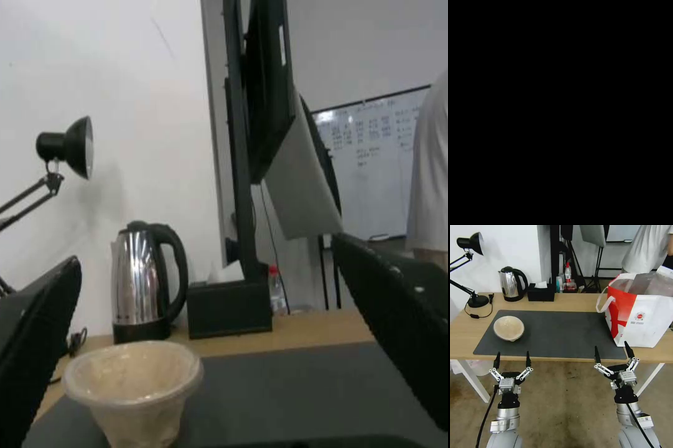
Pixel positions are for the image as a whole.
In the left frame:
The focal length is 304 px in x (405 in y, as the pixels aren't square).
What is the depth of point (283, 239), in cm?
289.8
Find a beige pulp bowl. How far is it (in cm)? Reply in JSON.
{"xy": [133, 389], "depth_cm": 42.1}
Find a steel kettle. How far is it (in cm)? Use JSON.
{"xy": [146, 280], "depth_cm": 76.3}
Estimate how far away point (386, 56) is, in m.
2.540
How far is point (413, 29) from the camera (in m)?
2.513
